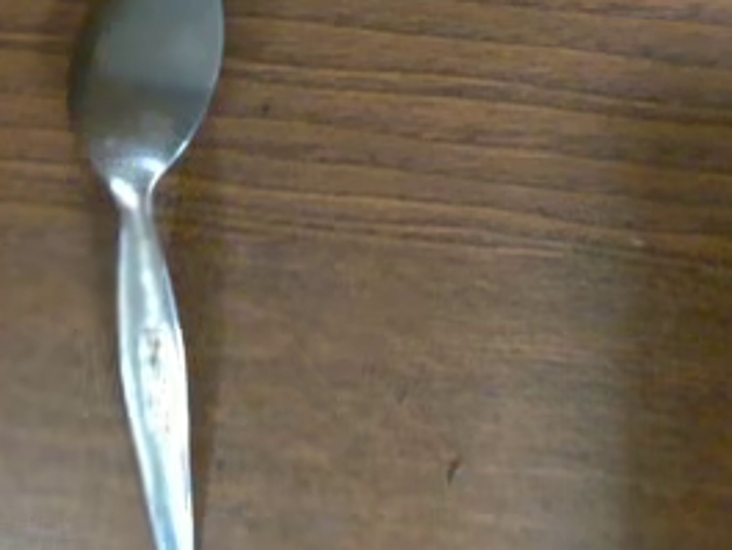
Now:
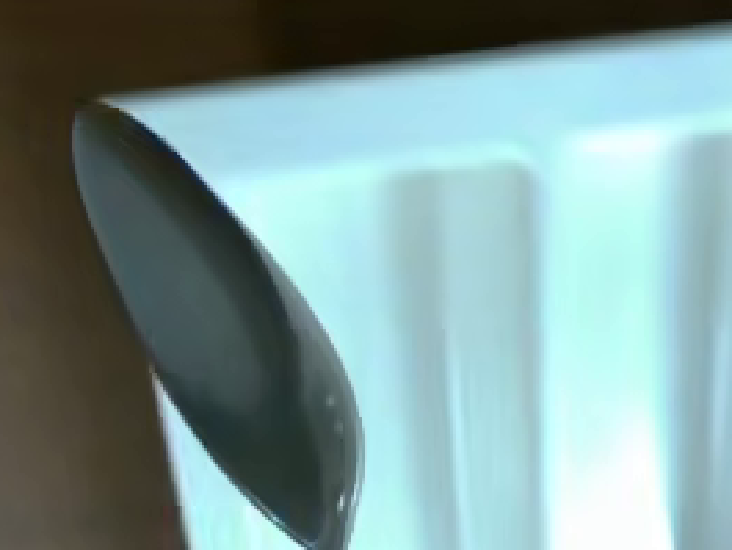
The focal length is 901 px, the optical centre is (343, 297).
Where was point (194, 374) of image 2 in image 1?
moved
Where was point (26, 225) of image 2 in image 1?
[594, 458]
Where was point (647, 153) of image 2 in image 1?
out of view
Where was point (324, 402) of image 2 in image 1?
moved
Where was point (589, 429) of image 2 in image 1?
out of view
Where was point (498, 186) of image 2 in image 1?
out of view
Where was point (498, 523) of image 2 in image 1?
out of view
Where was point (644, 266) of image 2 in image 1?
out of view
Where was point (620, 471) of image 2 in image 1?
out of view
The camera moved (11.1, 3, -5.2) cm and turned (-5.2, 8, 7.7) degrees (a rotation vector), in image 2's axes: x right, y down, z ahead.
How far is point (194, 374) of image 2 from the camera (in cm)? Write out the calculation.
Match in image 1: it moved, so can't triangulate
Estimated depth ≈ 10.2 cm
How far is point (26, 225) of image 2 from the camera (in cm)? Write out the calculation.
Match in image 1: (594, 458)
Lens distortion: small
Without the rotation = (594, 458) rotated by (5.2, -8, -7.7) degrees = (474, 346)
Shift in x = 474 − 26 = 448 px
Pixels from centre = 474 − 343 = 131 px
Depth = (focal length × move right − pixels from centre × move ahead) ÷ shift = (901 × 11.1 − 131 × (-5.2)) ÷ 448 = (10001.1 − (-681.2)) ÷ 448 = 10682.3 ÷ 448 = 23.8 cm
